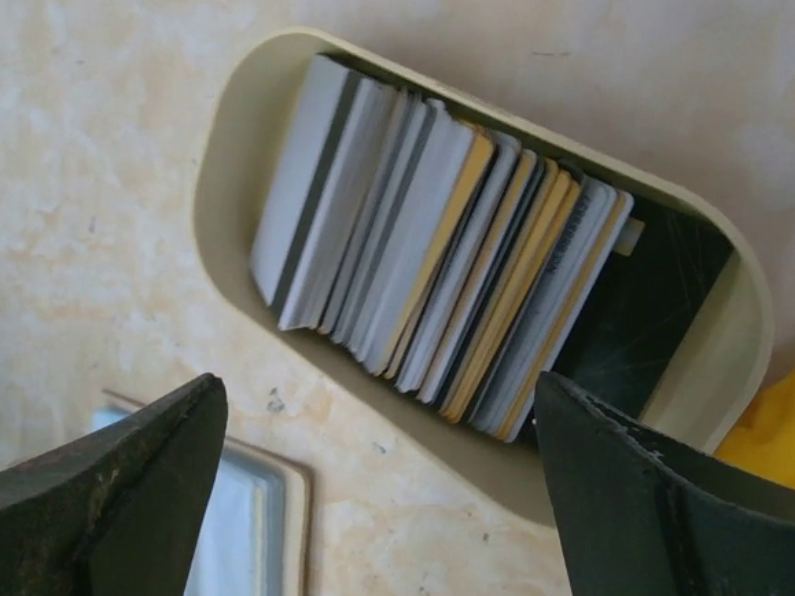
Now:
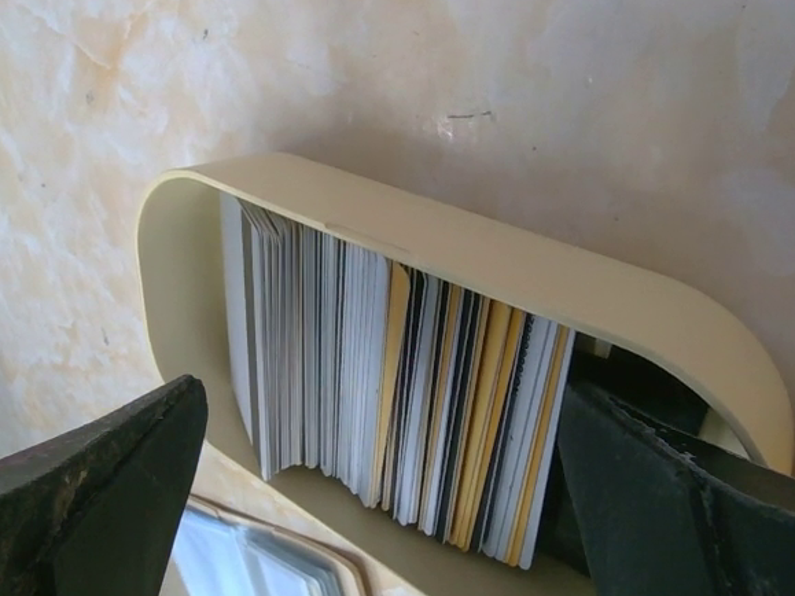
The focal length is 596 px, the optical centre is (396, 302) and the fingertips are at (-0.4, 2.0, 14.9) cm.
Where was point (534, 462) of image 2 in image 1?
[553, 335]
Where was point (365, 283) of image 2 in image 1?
[442, 157]
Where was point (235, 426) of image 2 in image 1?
[252, 295]
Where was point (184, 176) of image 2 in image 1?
[301, 32]
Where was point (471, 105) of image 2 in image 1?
[554, 45]
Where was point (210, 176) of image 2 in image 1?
[330, 34]
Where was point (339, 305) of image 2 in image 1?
[410, 175]
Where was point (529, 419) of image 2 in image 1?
[560, 293]
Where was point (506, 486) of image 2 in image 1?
[520, 356]
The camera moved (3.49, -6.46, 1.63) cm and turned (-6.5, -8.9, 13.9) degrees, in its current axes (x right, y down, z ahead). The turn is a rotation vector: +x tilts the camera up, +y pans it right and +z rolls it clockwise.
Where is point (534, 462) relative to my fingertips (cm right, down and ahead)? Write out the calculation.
In image 1: (553, 335)
Lens distortion: small
Corrected for the turn = (553, 335) rotated by (6.5, 8.9, -13.9) degrees = (652, 215)
Parallax in y = 215 - 462 = -247 px
Pixels from centre = 215 - 302 = -87 px
Depth = (focal length · move down - pixels from centre · move ahead) / parallax = (596 · (-6.46) - (-87) · 1.63) / (-247) = (-3850.16 - (-141.81)) / (-247) = -3708.35 / (-247) = 15.0 cm
Right of the camera = (x - centre x) · depth / focal length = (534 - 396) · 15.0 / 596 = 3.5 cm
Down from the camera = (y - centre y) · depth / focal length = (462 - 302) · 15.0 / 596 = 4.0 cm
Offset = (right, down, depth) - fingertips = (3.5, 4.0, 15.0) - (-0.4, 2.0, 14.9) = (3.9, 2.0, 0.1) cm
Between the fingers? maybe
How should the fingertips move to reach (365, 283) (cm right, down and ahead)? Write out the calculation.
In image 1: (442, 157)
Lens distortion: small
Corrected for the turn = (442, 157) rotated by (6.5, 8.9, -13.9) degrees = (492, 61)
Parallax in y = 61 - 283 = -222 px
Pixels from centre = 61 - 302 = -241 px
Depth = (focal length · move down - pixels from centre · move ahead) / parallax = (596 · (-6.46) - (-241) · 1.63) / (-222) = (-3850.16 - (-392.83)) / (-222) = -3457.33 / (-222) = 15.6 cm
Right of the camera = (x - centre x) · depth / focal length = (365 - 396) · 15.6 / 596 = -0.8 cm
Down from the camera = (y - centre y) · depth / focal length = (283 - 302) · 15.6 / 596 = -0.5 cm
Offset = (right, down, depth) - fingertips = (-0.8, -0.5, 15.6) - (-0.4, 2.0, 14.9) = (-0.4, -2.5, 0.7) cm
Between the fingers? no
